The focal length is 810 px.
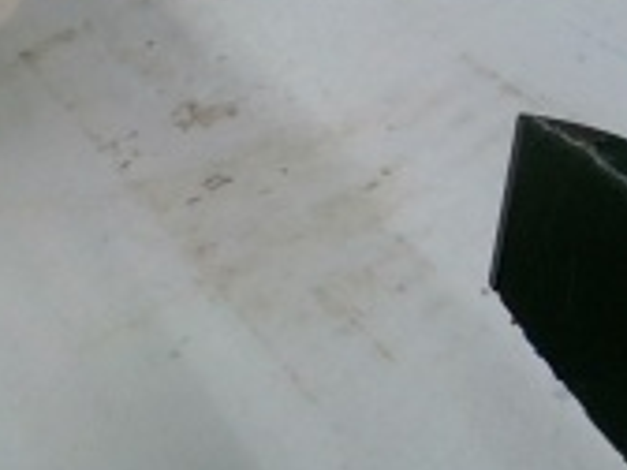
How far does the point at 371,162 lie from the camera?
255 mm

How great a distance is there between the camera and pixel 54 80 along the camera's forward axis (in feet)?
0.913

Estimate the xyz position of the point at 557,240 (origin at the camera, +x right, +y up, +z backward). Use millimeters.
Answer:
(28, -1, -104)

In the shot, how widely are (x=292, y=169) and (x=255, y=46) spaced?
0.202 feet

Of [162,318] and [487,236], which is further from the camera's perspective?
[487,236]

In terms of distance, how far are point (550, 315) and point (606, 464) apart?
10.9 centimetres

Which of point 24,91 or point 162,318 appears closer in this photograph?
point 162,318

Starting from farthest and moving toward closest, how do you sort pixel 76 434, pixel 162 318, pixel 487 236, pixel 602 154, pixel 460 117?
pixel 460 117 > pixel 487 236 > pixel 162 318 > pixel 76 434 > pixel 602 154

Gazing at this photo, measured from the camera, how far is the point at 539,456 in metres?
0.200

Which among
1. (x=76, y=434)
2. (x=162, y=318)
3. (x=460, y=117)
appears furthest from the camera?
(x=460, y=117)

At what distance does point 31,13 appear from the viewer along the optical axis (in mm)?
302

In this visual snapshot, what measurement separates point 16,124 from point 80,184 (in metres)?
0.039

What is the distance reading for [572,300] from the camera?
10.1 cm

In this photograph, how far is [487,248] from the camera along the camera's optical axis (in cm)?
23.6

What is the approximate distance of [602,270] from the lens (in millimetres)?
96

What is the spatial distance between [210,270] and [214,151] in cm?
4.7

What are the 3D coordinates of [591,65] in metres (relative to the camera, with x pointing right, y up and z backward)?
(0.088, 0.055, -0.283)

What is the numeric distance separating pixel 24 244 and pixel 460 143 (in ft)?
0.447

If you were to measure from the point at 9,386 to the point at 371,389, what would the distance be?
93 mm

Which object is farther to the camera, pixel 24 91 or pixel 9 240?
pixel 24 91

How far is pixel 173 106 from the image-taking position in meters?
0.269

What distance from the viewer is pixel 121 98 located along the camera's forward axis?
272 mm

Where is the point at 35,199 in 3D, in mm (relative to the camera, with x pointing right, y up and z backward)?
(-87, 11, -243)
